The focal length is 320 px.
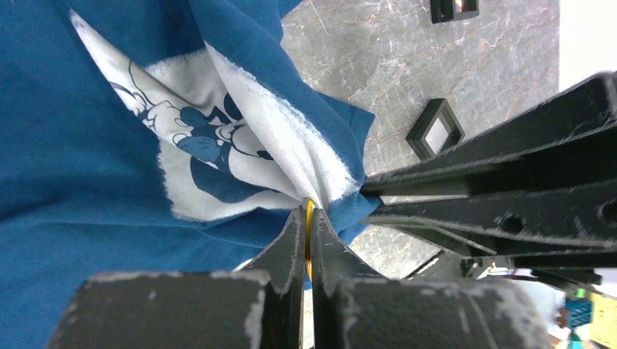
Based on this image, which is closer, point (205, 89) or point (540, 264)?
point (540, 264)

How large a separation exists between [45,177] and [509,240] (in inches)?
10.18

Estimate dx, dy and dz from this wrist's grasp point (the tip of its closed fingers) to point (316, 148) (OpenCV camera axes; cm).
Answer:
(0.3, -3.2, 0.9)

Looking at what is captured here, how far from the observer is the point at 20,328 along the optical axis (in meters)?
0.193

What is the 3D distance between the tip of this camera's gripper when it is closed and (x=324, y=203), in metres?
0.011

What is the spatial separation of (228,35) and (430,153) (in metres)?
0.284

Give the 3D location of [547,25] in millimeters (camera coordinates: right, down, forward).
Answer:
(411, -263, 547)

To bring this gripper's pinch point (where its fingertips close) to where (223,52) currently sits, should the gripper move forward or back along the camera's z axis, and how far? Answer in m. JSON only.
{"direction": "forward", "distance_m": 0.028}

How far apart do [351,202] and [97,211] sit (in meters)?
0.158

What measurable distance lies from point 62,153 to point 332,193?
0.166 meters

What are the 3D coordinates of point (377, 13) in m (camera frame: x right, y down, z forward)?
(0.069, -0.173, 0.333)

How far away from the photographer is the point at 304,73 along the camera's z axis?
293mm

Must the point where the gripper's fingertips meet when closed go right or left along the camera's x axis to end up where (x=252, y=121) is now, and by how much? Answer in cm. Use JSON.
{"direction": "left", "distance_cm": 3.0}

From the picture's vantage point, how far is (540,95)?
0.568 metres

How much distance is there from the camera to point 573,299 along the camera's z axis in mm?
823

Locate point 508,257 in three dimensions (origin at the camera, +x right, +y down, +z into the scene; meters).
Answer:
(0.099, 0.041, 0.158)

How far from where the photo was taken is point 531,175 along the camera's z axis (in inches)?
5.62

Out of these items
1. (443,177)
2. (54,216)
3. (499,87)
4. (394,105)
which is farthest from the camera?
(499,87)

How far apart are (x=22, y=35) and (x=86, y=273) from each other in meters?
0.149

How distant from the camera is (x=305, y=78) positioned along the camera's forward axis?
0.969 ft

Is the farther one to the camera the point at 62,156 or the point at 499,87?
the point at 499,87

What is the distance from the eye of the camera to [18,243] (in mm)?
182

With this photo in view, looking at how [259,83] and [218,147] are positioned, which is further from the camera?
[218,147]

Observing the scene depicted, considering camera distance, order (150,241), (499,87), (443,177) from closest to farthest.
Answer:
(443,177), (150,241), (499,87)

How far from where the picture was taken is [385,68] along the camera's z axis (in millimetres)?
349

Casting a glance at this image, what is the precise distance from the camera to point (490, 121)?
0.486 meters

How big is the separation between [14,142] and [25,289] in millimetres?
90
